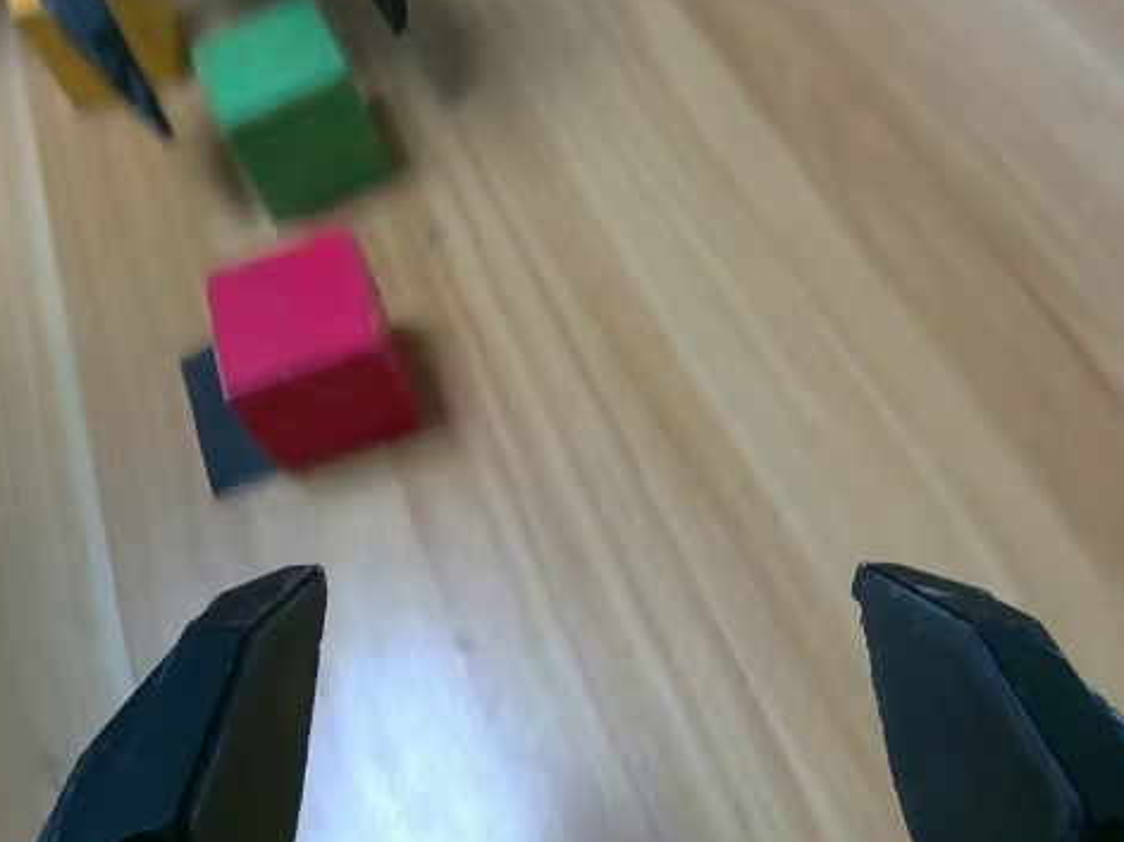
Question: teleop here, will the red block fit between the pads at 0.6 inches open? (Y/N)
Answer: N.

